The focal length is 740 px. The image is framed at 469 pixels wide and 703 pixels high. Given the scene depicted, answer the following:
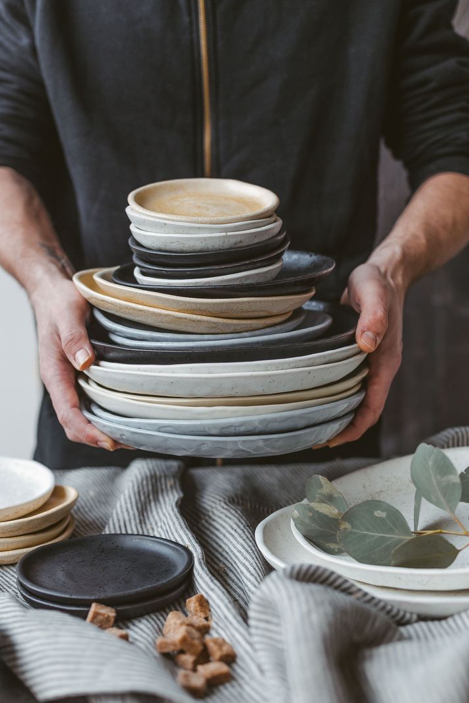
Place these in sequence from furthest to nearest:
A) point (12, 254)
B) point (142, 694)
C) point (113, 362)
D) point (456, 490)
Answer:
point (12, 254)
point (113, 362)
point (456, 490)
point (142, 694)

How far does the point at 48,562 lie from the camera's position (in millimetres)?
735

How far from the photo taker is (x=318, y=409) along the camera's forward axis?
75cm

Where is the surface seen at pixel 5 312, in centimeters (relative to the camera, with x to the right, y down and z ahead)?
(-76, -13, 248)

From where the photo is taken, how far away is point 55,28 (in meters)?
1.17

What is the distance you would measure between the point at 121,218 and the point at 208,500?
55 cm

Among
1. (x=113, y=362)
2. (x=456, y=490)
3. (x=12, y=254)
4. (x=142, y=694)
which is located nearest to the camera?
(x=142, y=694)

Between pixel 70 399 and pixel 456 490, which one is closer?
pixel 456 490

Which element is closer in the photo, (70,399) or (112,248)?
(70,399)

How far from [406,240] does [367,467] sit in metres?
0.41

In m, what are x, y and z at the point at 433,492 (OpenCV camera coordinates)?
(0.18, 0.13, 0.66)

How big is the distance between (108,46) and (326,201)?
44 centimetres

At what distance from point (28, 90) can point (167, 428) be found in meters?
0.78

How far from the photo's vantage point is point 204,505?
3.00ft

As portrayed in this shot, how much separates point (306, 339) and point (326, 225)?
1.78 ft

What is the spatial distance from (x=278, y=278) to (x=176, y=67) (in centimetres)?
49

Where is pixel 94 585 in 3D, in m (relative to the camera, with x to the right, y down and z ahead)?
(-0.13, 0.22, 0.69)

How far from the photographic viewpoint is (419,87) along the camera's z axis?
129 centimetres

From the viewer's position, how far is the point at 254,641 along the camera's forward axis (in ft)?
1.84

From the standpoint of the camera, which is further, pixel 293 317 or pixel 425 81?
pixel 425 81

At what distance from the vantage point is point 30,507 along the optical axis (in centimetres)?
80

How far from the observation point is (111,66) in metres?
1.20

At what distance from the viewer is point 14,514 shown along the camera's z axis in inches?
30.9
